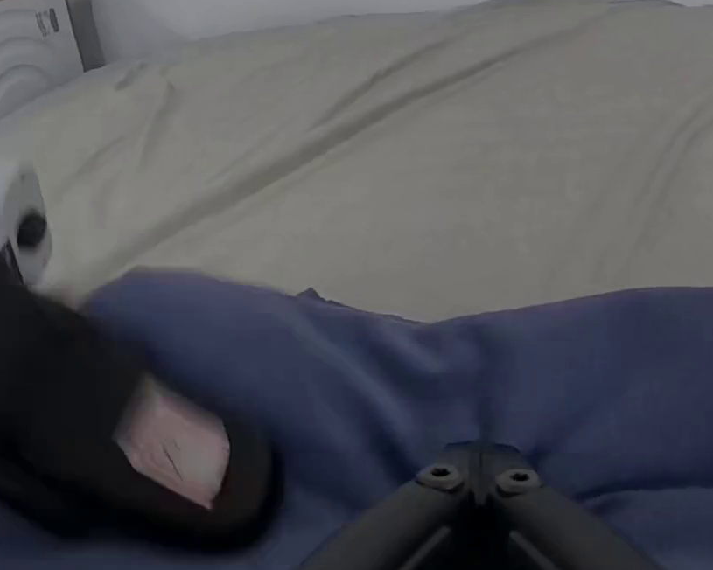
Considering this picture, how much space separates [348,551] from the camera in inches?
2.85

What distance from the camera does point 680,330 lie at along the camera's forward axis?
0.127 m

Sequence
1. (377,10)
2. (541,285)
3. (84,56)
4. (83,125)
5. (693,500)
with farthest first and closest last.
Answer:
(84,56) > (377,10) > (83,125) > (541,285) > (693,500)

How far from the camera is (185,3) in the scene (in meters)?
1.242

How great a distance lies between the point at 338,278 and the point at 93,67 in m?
1.724

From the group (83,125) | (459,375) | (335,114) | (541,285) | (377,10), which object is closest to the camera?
(459,375)

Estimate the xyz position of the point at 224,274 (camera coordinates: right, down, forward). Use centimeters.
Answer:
(-6.6, -0.4, 24.6)

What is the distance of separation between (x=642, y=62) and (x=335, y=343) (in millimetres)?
408

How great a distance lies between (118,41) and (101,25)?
10.0cm

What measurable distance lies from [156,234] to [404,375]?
20.6cm

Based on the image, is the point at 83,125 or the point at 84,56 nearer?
the point at 83,125

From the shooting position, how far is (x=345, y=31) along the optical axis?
80.2 centimetres

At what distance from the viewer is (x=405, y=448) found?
0.144 m

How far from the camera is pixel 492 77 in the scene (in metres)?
0.407

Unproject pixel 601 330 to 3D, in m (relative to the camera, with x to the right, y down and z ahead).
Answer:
(0.074, 0.015, 0.140)

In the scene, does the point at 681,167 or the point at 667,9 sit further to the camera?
the point at 667,9

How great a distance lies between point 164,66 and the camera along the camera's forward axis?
0.845 metres

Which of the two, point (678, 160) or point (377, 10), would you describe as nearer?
point (678, 160)

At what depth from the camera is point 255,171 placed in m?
0.335

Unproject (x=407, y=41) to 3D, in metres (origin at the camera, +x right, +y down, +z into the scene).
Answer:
(0.055, -0.313, 0.589)

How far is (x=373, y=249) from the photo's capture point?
0.776 feet

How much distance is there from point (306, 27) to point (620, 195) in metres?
0.902

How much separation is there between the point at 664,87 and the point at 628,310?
0.290 m
